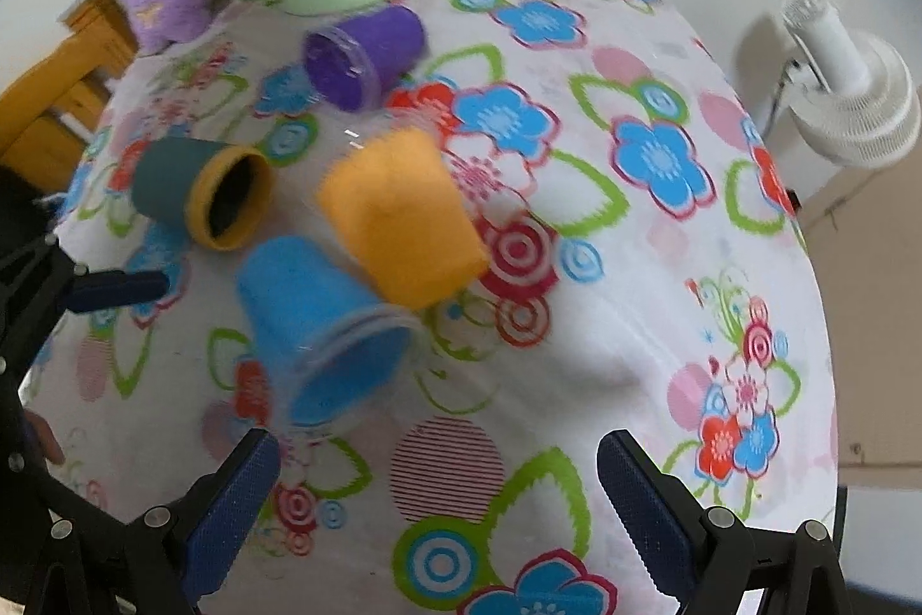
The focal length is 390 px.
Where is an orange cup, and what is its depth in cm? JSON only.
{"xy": [403, 218], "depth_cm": 16.4}
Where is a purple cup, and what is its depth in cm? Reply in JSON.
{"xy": [364, 58], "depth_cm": 19.2}
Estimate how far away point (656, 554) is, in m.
0.068
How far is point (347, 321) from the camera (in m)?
0.143
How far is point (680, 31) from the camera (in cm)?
25.5
